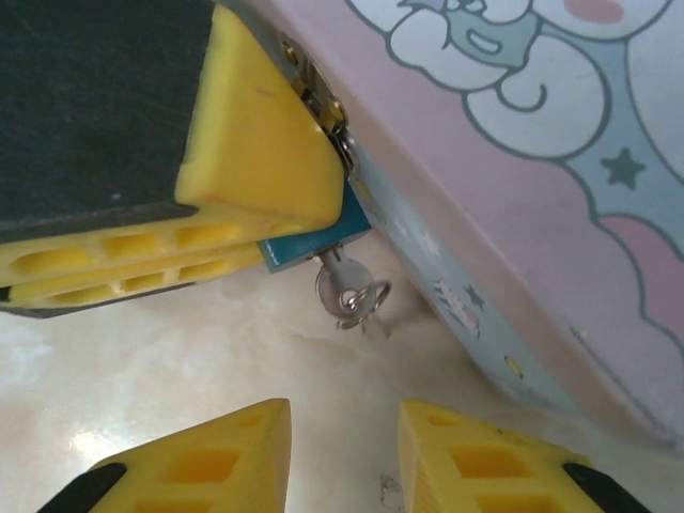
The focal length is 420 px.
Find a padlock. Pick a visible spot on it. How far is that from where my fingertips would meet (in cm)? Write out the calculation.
Where the fingertips would meet: pixel (345, 419), depth ≈ 9.3 cm
Padlock: pixel (313, 244), depth ≈ 8.5 cm
Forward = object depth - fingertip depth = 8.5 - 9.3 = -0.8 cm
Right of the fingertips ≈ -0.6 cm
Down from the fingertips ≈ -3.9 cm
Distance = sqrt(forward^2 + right^2 + down^2) = sqrt((-0.8)^2 + (-0.6)^2 + (-3.9)^2) = 4.0 cm
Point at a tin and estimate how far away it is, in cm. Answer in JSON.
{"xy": [535, 214], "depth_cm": 5.7}
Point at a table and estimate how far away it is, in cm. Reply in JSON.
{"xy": [160, 363], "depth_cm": 13.9}
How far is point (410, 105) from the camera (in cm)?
6.3
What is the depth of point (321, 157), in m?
0.080
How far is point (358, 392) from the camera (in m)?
0.129
